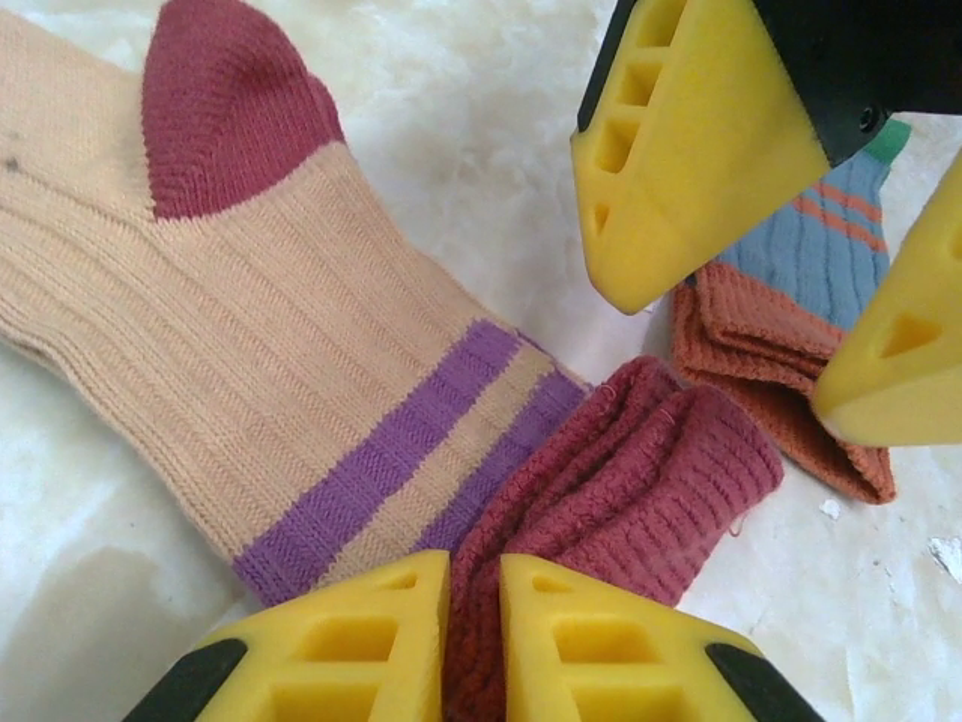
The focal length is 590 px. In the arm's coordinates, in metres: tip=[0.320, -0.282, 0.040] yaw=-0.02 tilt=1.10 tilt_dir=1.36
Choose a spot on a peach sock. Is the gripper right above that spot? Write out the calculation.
Peach sock: pixel (257, 333)
Spot straight below the gripper: (475, 582)
Gap right in the image ≈ -0.042 m
Gap up in the image ≈ 0.048 m
Image right, in the arm's axes = (cos(yaw), sin(yaw)) = (cos(-0.02), sin(-0.02)) = (1.000, -0.020)
Image up, in the arm's axes = (-sin(yaw), cos(yaw)) = (0.020, 1.000)
Move = gap right × image right + gap up × image up = -0.042 × (1.000, -0.020) + 0.048 × (0.020, 1.000) = (-0.041, 0.049) m
Goal = tip + move = (0.320, -0.282) + (-0.041, 0.049) = (0.279, -0.233) m
Distance to move = √((-0.041)² + 0.049²) = 0.064 m
Lined up (within 0.02 m)? 0.064 ≥ 0.02, so no
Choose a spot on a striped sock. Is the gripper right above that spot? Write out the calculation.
Striped sock: pixel (804, 263)
Spot straight below the gripper: (475, 582)
Gap right in the image ≈ 0.125 m
Gap up in the image ≈ 0.122 m
Image right, in the arm's axes = (cos(yaw), sin(yaw)) = (cos(-0.02), sin(-0.02)) = (1.000, -0.020)
Image up, in the arm's axes = (-sin(yaw), cos(yaw)) = (0.020, 1.000)
Move = gap right × image right + gap up × image up = 0.125 × (1.000, -0.020) + 0.122 × (0.020, 1.000) = (0.127, 0.119) m
Goal = tip + move = (0.320, -0.282) + (0.127, 0.119) = (0.447, -0.163) m
Distance to move = √(0.127² + 0.119²) = 0.174 m
Lined up (within 0.02 m)? 0.174 ≥ 0.02, so no
